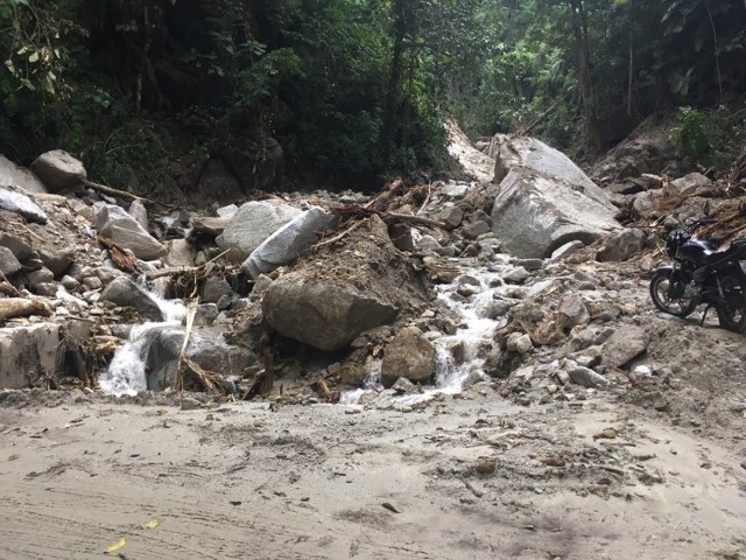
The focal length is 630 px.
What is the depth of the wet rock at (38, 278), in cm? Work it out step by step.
Edge pixels: (25, 282), (54, 275)
Actual span ≈ 35.6 cm
Span in pixels = √((54 − 25)² + (282 − 275)²) = 30 px
Depth = focal length × actual span / span in pixels = 630 × 35.6 / 30 = 747.6 cm
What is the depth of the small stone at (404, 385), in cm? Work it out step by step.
Edge pixels: (390, 388), (418, 388)
Actual span ≈ 26.0 cm
Span in pixels = 418 − 390 = 28 px
Depth = focal length × actual span / span in pixels = 630 × 26.0 / 28 = 585.0 cm
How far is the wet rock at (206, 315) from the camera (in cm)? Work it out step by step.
Edge pixels: (195, 314), (219, 314)
Actual span ≈ 29.7 cm
Span in pixels = 219 − 195 = 24 px
Depth = focal length × actual span / span in pixels = 630 × 29.7 / 24 = 779.6 cm
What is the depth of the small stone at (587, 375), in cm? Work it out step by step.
Edge pixels: (567, 371), (608, 384)
Actual span ≈ 35.6 cm
Span in pixels = √((608 − 567)² + (384 − 371)²) = 43 px
Depth = focal length × actual span / span in pixels = 630 × 35.6 / 43 = 521.6 cm
